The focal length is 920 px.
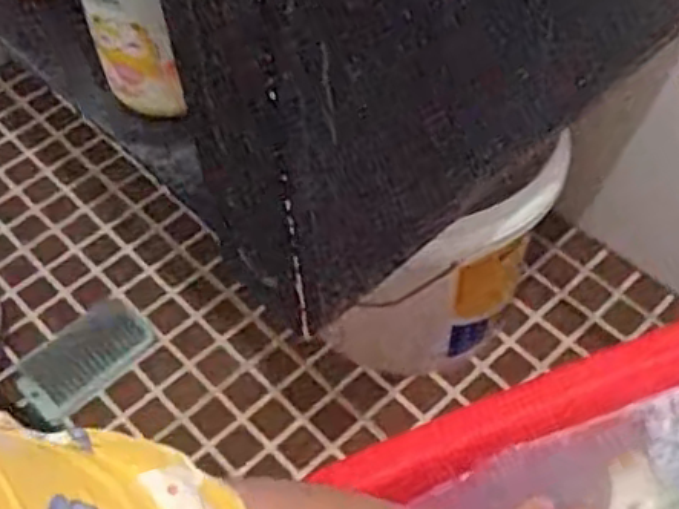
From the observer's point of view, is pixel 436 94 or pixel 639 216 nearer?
pixel 436 94

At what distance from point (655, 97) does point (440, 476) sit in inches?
18.10

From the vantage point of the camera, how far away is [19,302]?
39.64 inches

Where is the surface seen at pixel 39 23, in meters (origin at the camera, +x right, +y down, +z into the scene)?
(-0.264, -0.203, 0.803)

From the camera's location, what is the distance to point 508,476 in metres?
0.68

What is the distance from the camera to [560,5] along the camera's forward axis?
546 mm

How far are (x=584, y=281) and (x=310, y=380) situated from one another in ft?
1.04

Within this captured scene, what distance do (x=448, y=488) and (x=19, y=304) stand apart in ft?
1.83

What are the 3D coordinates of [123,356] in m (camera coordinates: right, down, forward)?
(-0.230, 0.108, 0.970)

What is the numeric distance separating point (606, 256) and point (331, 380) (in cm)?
33.5

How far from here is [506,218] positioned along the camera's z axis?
2.438ft

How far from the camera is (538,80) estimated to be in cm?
58.2

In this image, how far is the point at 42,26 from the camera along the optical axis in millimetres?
805

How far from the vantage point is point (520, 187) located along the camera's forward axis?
0.73 metres

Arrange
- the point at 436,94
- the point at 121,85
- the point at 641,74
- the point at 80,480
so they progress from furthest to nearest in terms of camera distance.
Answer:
the point at 641,74 > the point at 121,85 > the point at 436,94 > the point at 80,480

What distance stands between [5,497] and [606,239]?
837 millimetres

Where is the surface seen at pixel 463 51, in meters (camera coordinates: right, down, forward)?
(0.074, -0.121, 0.549)

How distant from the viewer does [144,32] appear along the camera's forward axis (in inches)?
23.64

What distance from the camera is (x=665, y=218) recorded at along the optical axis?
98.7cm

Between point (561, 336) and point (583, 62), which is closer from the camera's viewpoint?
point (583, 62)

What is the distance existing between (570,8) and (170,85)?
27.0cm

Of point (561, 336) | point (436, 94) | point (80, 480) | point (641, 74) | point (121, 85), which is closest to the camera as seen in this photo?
point (80, 480)

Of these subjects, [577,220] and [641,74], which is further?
[577,220]
